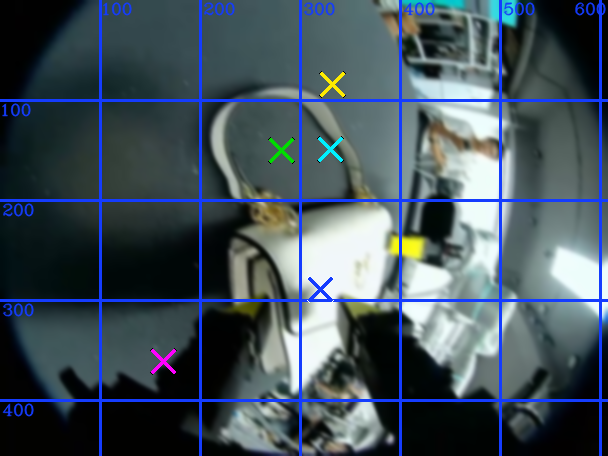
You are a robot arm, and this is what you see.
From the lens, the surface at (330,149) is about 18.7 cm away.
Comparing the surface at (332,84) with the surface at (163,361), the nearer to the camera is the surface at (163,361).
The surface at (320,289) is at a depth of 12.8 cm.
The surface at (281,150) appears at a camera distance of 14.0 cm.
